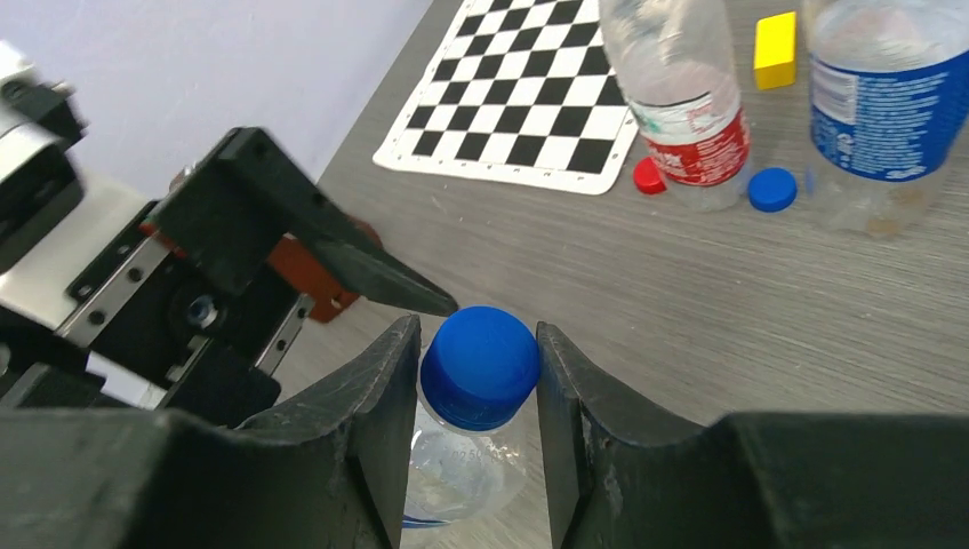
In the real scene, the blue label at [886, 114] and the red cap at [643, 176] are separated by 18.6 centimetres, point to point.
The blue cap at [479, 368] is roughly 2.8 centimetres across.
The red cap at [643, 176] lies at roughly 39.9 centimetres from the camera.
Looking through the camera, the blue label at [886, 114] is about 22.1 centimetres away.
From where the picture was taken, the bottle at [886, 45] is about 19.6 centimetres away.
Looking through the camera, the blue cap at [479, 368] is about 12.5 centimetres away.
